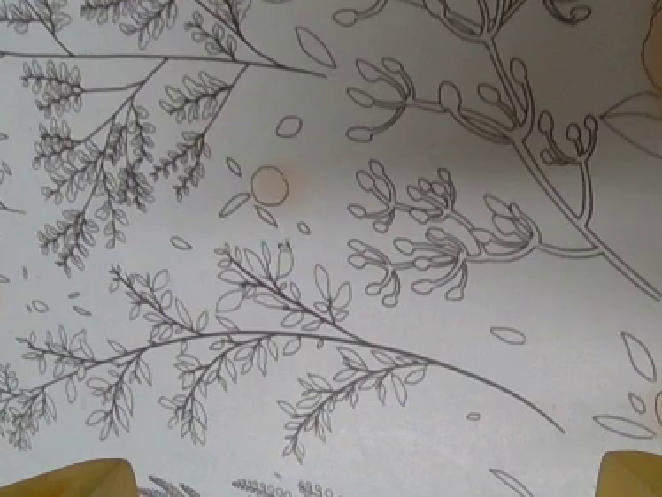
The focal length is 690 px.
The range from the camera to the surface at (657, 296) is 12.3 centimetres.
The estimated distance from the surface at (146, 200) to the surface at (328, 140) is 4.9 centimetres.
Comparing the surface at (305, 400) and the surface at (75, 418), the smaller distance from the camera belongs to the surface at (305, 400).
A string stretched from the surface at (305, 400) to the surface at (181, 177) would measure 5.8 centimetres.
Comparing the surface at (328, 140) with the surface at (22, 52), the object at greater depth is the surface at (22, 52).
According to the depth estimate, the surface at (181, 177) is 15.9 centimetres from the camera.
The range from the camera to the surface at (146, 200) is 16.4 centimetres.
